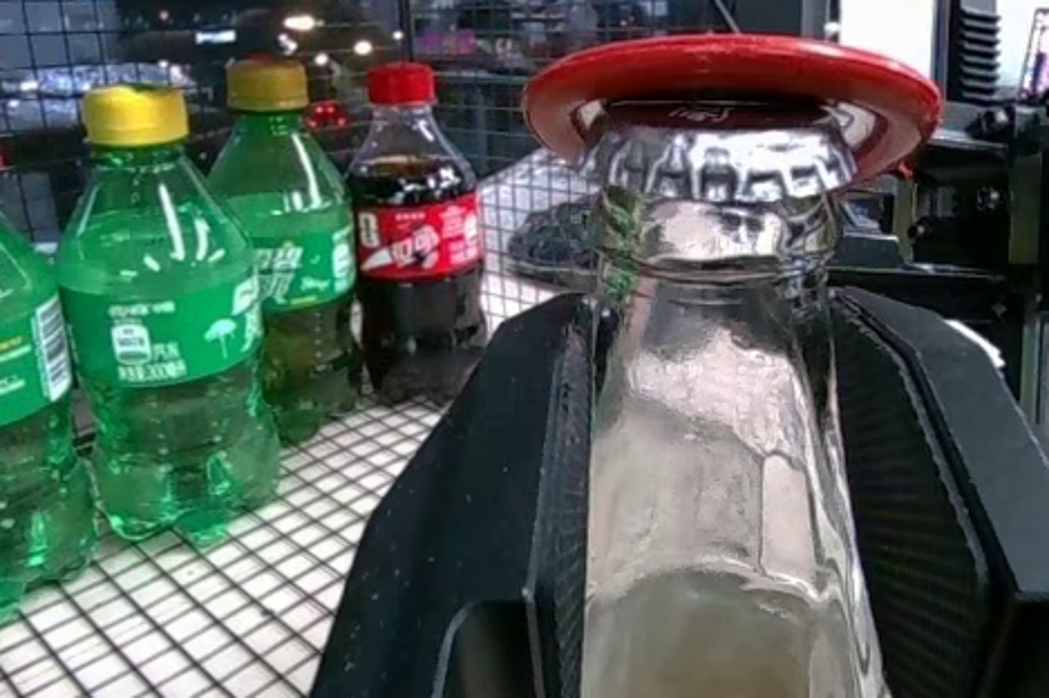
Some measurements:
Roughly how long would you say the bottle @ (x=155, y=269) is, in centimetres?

16 cm

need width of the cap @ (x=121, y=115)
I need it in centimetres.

2 cm

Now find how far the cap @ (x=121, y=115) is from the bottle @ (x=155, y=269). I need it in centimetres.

5 cm

